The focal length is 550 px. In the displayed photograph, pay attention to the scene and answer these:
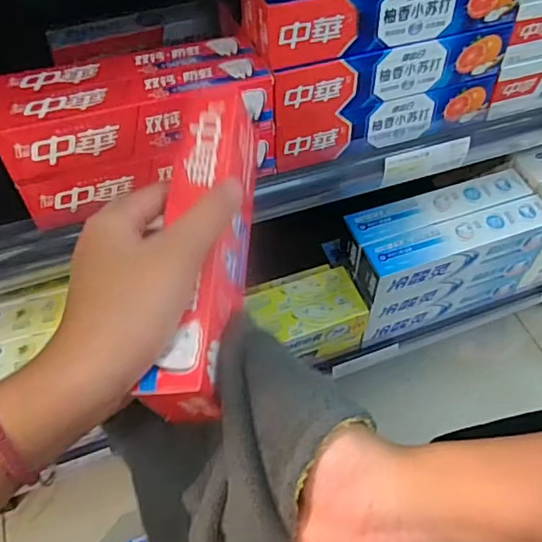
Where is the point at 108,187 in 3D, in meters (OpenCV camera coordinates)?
(-0.121, -0.063, 0.421)

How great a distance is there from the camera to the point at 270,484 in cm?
23.5

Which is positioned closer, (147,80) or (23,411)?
(23,411)

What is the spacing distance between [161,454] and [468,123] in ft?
1.299

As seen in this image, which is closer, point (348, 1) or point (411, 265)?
point (348, 1)

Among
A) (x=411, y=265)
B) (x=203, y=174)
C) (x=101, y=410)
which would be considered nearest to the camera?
(x=101, y=410)

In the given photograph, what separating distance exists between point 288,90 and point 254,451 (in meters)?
0.274

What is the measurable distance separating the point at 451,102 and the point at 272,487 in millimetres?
379

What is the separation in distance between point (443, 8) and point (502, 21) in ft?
0.212

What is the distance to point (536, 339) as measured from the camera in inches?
35.93

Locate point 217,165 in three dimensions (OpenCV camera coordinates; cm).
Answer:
(-2.9, -5.9, 30.9)

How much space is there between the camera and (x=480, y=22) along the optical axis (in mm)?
423

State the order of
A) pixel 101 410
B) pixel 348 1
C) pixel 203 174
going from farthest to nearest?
pixel 348 1
pixel 203 174
pixel 101 410

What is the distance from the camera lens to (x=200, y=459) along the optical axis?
0.279 m

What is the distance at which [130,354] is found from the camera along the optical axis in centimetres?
24.1

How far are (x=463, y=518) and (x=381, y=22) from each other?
332 mm

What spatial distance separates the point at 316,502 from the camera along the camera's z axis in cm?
22.9

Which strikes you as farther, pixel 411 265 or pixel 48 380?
pixel 411 265

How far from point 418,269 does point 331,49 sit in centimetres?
26.4

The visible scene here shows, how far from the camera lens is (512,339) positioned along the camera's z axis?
867 millimetres

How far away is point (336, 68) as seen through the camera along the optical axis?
0.412m

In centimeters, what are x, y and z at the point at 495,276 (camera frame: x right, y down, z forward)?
(27.5, 0.5, 65.7)

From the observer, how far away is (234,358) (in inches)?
10.28
